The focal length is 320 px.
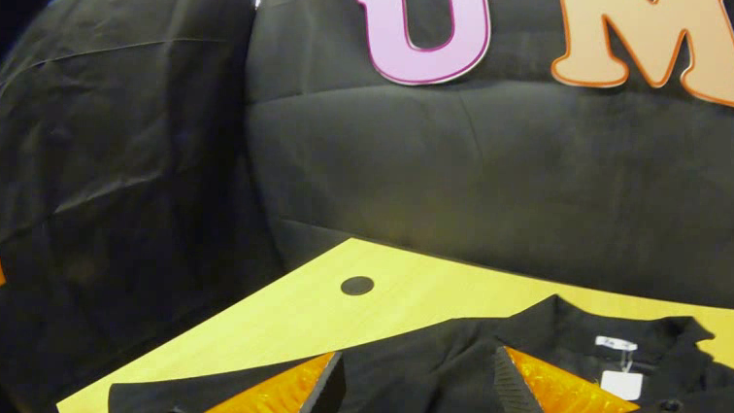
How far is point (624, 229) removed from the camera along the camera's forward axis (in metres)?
0.38

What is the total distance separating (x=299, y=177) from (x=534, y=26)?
65.6 centimetres

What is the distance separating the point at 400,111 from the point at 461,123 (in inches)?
5.03

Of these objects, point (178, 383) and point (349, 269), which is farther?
point (349, 269)

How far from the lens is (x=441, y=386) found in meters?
0.25

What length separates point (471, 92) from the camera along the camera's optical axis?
19.37 inches

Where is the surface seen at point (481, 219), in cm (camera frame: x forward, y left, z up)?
(54.9, -20.4, -2.1)

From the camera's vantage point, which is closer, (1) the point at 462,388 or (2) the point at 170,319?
(1) the point at 462,388

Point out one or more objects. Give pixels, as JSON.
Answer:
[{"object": "pale wooden worktop", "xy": [304, 308]}]

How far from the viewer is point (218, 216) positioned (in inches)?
35.20

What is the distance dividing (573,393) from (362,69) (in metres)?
0.68

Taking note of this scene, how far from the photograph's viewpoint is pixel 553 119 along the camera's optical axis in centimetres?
41.7

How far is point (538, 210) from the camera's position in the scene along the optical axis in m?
0.47

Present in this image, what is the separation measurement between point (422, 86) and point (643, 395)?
0.61 m

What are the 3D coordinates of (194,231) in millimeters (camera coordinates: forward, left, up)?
(823, 497, -62)

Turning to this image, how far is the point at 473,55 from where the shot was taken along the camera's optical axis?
46.8 cm

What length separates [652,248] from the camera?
350mm

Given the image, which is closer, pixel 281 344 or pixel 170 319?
pixel 281 344
